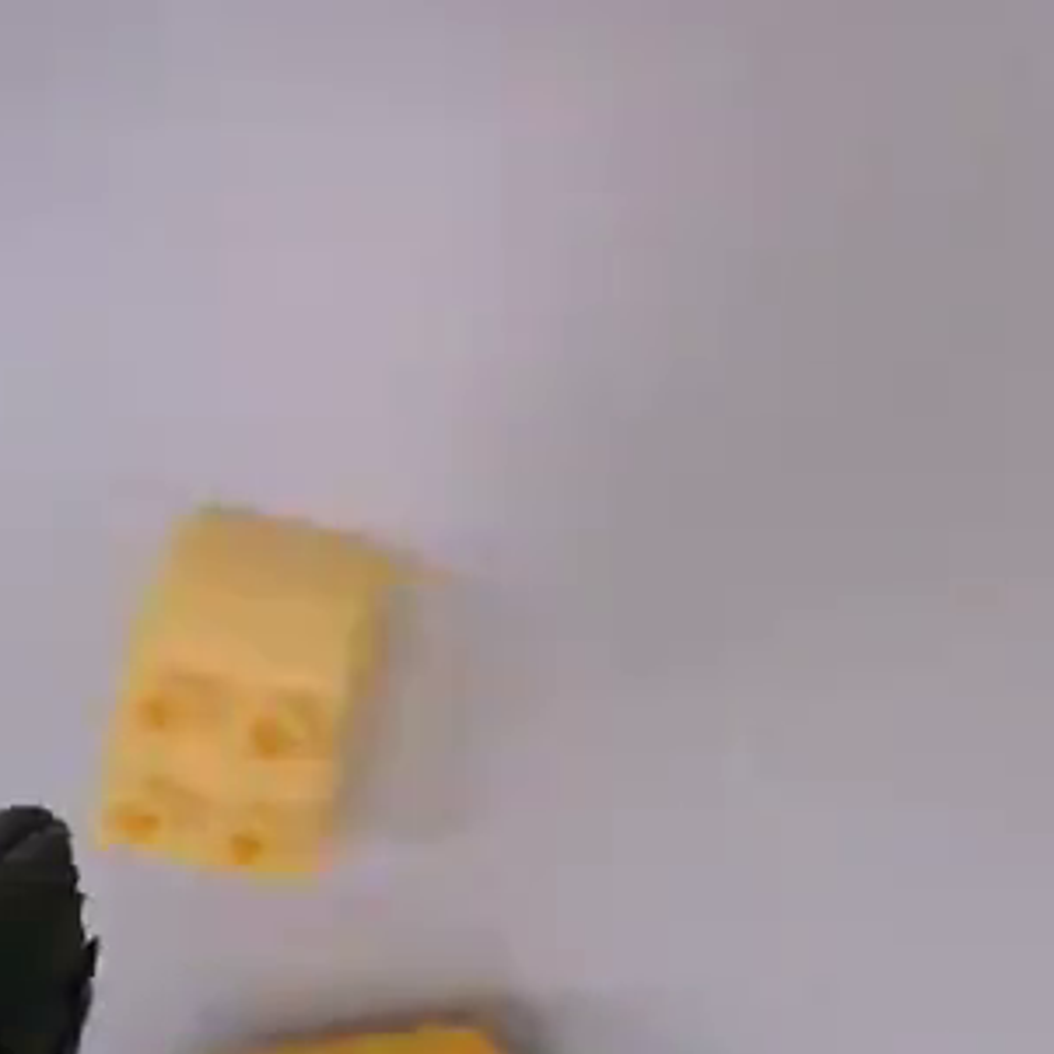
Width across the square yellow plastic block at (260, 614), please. 3.1 cm
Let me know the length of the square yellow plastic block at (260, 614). 4.9 cm
